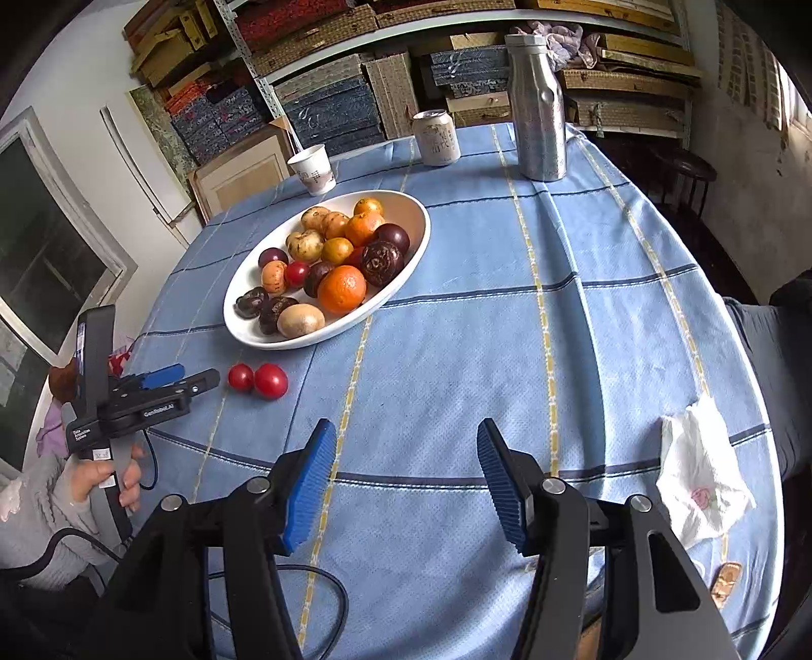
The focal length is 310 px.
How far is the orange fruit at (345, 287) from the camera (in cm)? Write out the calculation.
Real size ≈ 4.6 cm
Opposite edges: (320, 304), (363, 276)
Size in the image = sqrt((363 - 320)^2 + (304 - 276)^2) = 51 px
Distance = focal length * real size / size in the image = 310 * 4.6 / 51 = 28.0 cm
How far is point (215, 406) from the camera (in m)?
0.290
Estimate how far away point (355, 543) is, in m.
0.182
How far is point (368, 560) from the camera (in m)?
0.173
